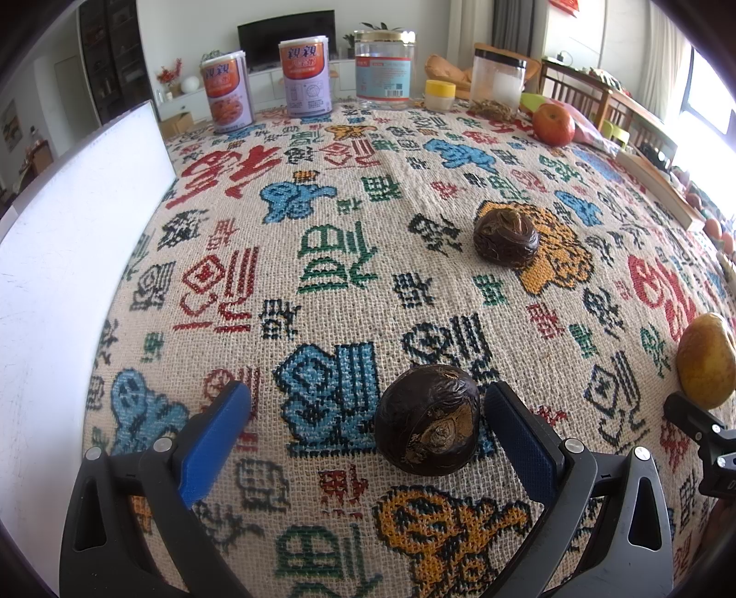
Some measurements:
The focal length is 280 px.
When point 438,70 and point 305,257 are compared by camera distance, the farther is point 438,70.
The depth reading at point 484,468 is 91 mm.
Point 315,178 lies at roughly 212 mm from the camera.
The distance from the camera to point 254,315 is 135 mm.
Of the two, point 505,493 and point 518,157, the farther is point 518,157.
